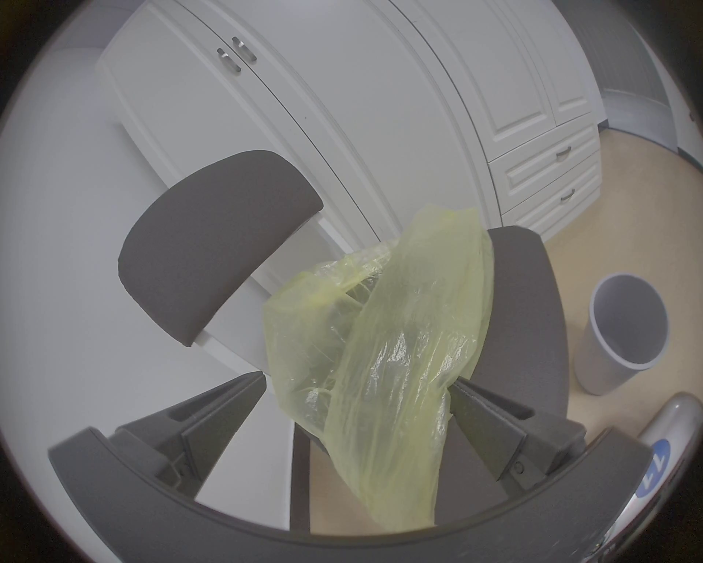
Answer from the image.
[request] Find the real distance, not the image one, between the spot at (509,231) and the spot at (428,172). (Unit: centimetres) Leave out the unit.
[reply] 29
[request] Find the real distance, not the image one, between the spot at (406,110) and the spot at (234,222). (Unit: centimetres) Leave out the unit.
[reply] 46
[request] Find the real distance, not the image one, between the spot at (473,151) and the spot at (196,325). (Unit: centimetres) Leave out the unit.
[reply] 73
